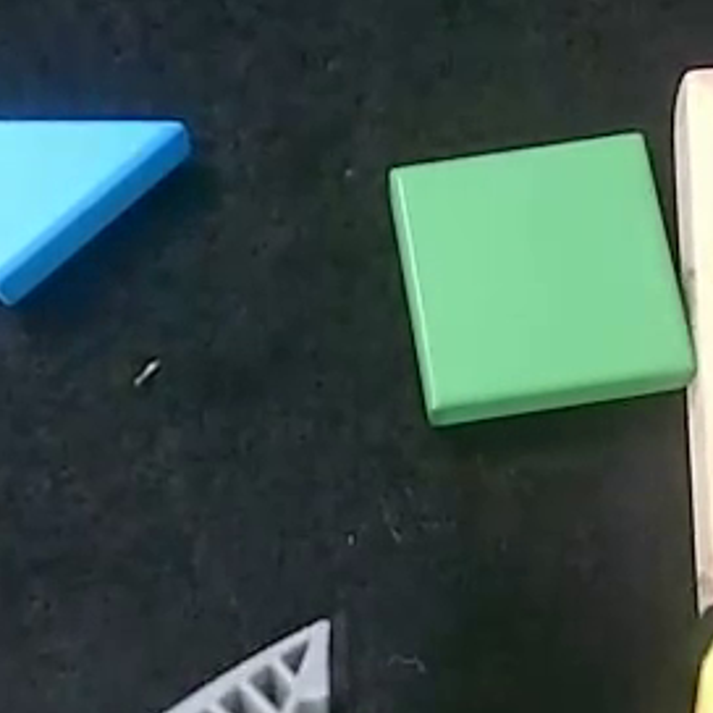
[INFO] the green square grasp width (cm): 3.5
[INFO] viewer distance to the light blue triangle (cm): 15.9
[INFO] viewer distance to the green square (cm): 15.5
